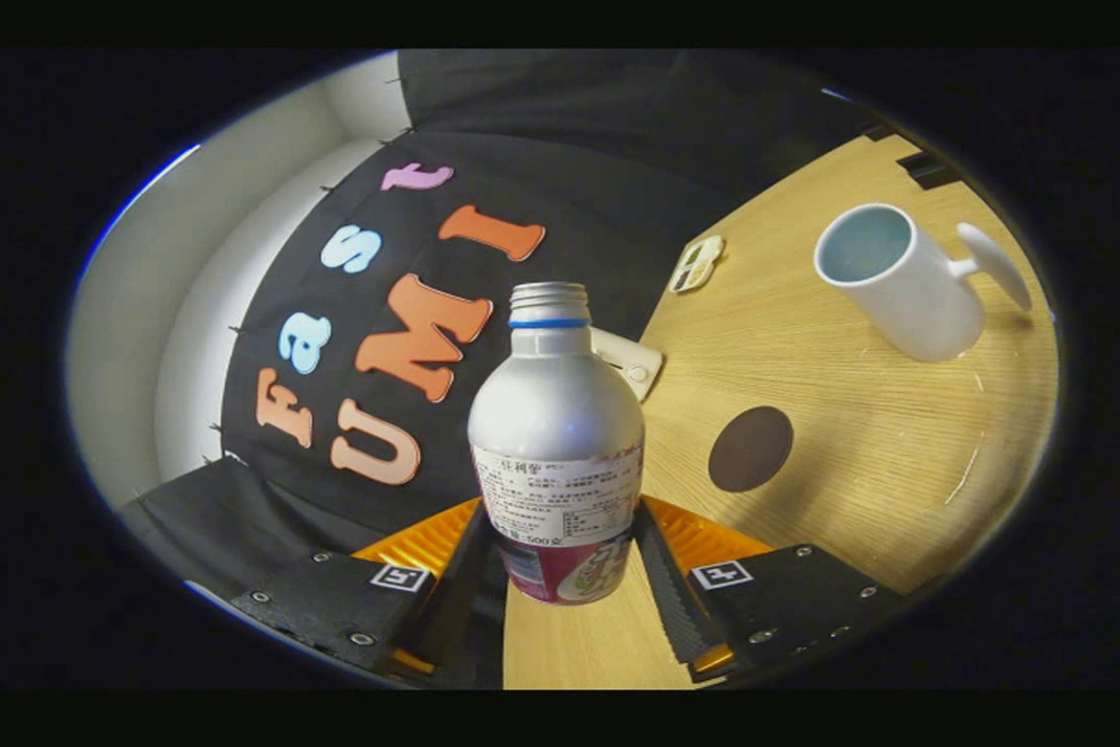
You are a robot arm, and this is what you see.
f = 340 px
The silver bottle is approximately 5.8 centimeters in width.
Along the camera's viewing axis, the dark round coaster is 20.7 centimeters out.
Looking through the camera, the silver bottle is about 9.9 centimeters away.
